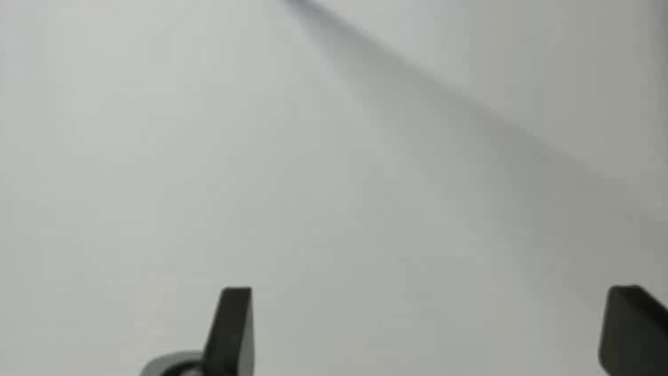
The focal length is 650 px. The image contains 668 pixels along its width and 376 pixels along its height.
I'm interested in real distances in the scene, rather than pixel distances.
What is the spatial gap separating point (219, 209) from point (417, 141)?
0.371ft

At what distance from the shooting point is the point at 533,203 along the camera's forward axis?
1.098 ft

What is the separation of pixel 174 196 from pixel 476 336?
7.10 inches

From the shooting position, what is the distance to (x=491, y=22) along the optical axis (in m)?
0.338

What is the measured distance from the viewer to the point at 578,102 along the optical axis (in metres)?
0.332

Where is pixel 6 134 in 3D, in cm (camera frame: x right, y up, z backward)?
(-19.1, 3.1, -37.6)

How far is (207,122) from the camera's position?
35.9cm

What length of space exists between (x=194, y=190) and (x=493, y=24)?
0.588 ft

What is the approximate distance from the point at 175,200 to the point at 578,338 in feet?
0.740

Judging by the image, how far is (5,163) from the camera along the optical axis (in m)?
0.376

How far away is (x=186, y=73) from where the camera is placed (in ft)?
1.183

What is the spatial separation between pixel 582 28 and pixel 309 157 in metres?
0.150

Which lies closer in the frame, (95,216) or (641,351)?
(641,351)

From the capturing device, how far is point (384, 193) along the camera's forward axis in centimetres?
34.6

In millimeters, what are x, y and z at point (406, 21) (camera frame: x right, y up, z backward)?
(37, 85, -345)

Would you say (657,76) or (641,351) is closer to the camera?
(641,351)

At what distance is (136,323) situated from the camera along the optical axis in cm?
36.5

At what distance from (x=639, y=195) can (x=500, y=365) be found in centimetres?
10.9

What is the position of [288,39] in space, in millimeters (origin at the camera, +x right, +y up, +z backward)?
(-25, 79, -353)

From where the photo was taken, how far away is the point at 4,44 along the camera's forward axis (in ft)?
1.236
